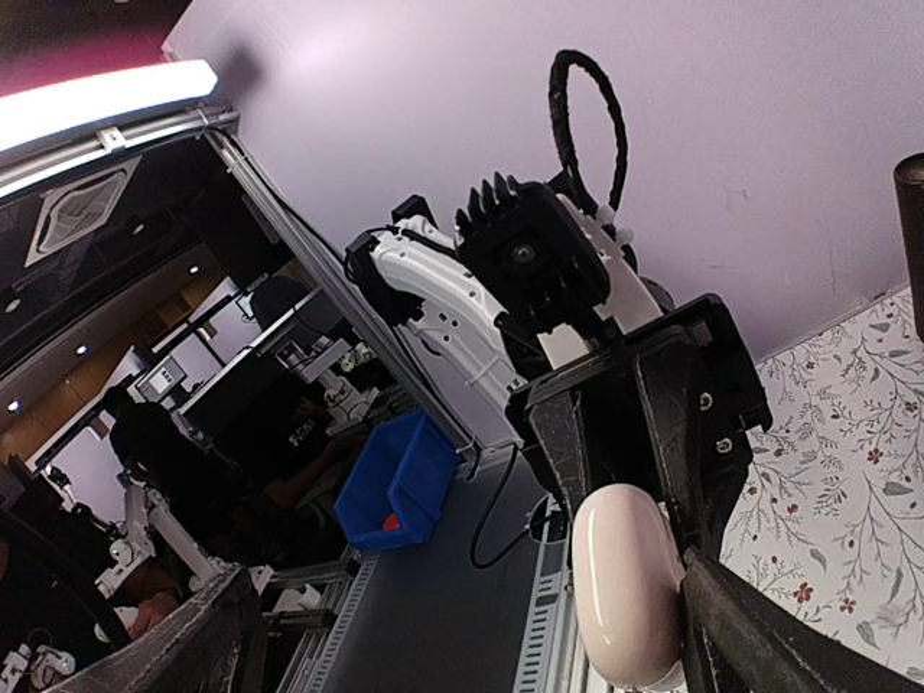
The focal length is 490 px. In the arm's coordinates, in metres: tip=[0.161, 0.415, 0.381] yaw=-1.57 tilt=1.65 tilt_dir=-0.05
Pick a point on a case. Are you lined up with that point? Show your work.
Case: at (630, 585)
Going straight down, the gripper lands: below the image
Offset right in the image ≈ 0.029 m
Offset up in the image ≈ 0.001 m
Image right, in the arm's axes = (cos(yaw), sin(yaw)) = (cos(-1.57), sin(-1.57)) = (0.001, -1.000)
Image up, in the arm's axes = (-sin(yaw), cos(yaw)) = (1.000, 0.001)
Move = offset right · image right + offset up · image up = 0.029 · (0.001, -1.000) + 0.001 · (1.000, 0.001) = (0.001, -0.029) m
New position = tip + move = (0.161, 0.415) + (0.001, -0.029) = (0.162, 0.386) m
Distance to move = √(0.001² + (-0.029)²) = 0.029 m
Lined up (within 0.02 m)? 0.029 ≥ 0.02, so no
